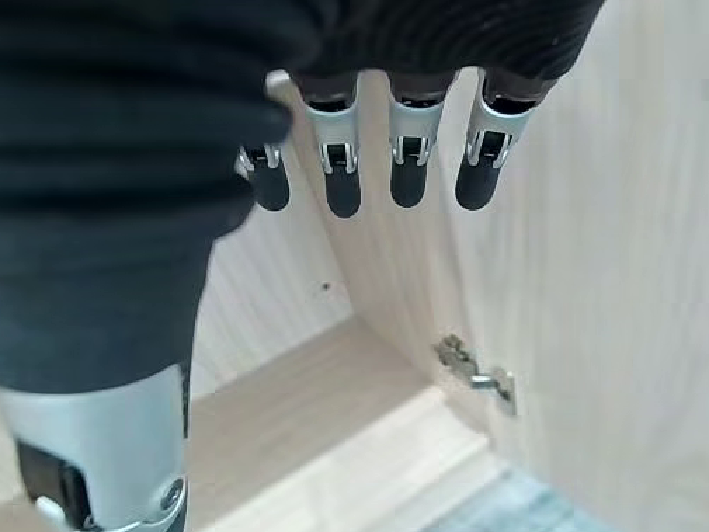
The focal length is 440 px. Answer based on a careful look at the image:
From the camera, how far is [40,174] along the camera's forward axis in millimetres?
47

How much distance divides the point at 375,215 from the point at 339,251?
120 mm

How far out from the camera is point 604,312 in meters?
0.28

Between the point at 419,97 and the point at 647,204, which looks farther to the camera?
the point at 647,204

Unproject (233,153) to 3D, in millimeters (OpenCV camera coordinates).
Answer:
(-17, -16, 63)

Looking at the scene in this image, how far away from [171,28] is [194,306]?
39 mm

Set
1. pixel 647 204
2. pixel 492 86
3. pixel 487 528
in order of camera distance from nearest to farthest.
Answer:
pixel 492 86 < pixel 647 204 < pixel 487 528

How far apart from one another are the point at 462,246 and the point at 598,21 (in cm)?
16.6

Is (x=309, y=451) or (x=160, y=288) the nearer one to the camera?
(x=160, y=288)

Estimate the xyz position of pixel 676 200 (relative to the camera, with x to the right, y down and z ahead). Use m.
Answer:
(0.148, -0.030, 0.218)

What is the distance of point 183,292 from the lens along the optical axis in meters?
0.06

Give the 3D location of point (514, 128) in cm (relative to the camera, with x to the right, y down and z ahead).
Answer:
(4.7, -4.0, 13.8)

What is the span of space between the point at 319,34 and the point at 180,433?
6.9 cm

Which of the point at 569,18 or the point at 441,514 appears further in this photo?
the point at 441,514

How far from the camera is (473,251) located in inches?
13.45

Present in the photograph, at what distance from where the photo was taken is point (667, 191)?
0.720ft

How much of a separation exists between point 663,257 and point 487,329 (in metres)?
0.15

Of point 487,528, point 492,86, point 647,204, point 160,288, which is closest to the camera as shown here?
point 160,288

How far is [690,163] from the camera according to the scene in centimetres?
20.8

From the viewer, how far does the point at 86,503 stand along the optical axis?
0.07 meters

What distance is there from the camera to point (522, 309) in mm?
329

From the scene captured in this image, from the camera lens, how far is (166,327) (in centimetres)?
6.4

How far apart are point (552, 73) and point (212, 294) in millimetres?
552
